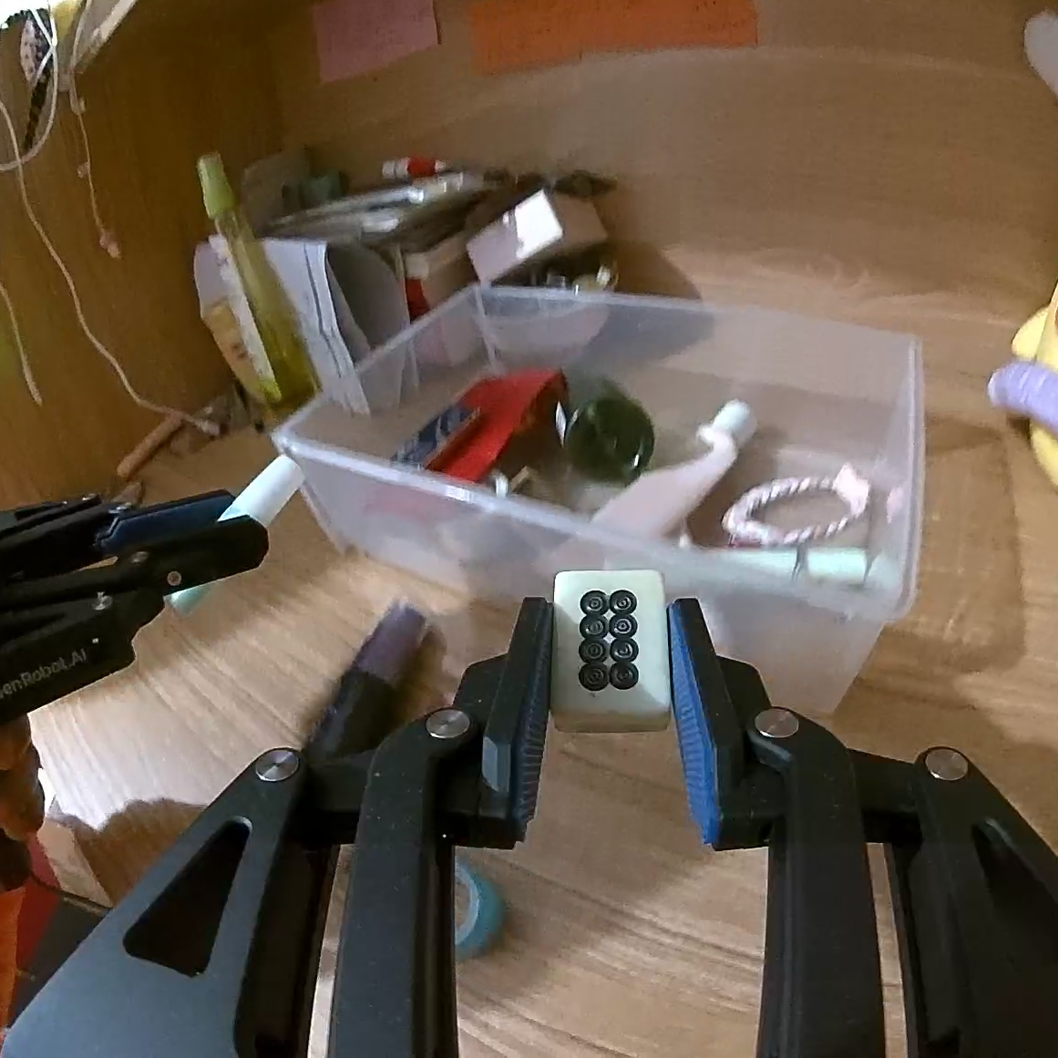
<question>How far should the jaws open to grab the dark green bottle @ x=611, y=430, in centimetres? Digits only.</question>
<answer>4.0</answer>
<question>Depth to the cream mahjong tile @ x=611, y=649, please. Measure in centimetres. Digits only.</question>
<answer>11.2</answer>
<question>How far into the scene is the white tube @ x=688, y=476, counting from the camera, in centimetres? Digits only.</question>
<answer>25.5</answer>
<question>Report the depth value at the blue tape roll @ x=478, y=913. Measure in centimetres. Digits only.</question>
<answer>12.4</answer>
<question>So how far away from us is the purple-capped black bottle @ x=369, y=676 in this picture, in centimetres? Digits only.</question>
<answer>18.9</answer>
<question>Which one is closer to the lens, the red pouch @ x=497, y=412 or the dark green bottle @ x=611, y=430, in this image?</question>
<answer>dark green bottle</answer>
